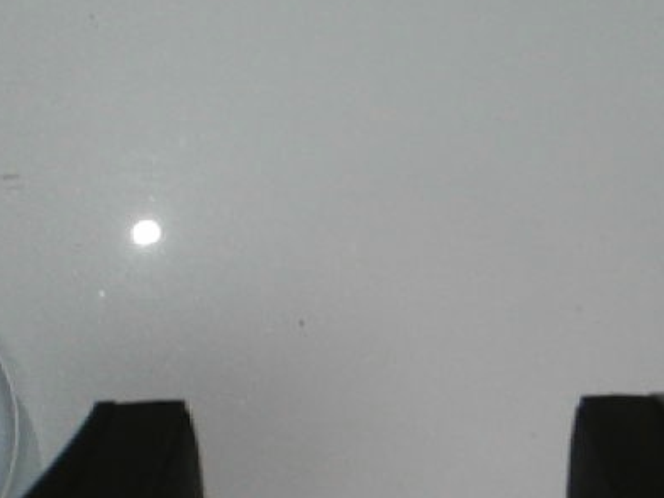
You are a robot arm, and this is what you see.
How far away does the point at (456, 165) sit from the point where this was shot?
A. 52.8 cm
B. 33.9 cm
A. 52.8 cm
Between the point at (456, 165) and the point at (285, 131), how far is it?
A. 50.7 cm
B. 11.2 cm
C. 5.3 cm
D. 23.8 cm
B. 11.2 cm
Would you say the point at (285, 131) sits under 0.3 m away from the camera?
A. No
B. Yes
A. No
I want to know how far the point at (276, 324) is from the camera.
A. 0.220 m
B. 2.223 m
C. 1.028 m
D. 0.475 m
D. 0.475 m
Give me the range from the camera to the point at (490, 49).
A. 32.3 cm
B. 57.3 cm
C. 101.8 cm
B. 57.3 cm
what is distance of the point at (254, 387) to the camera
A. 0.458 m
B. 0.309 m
A. 0.458 m
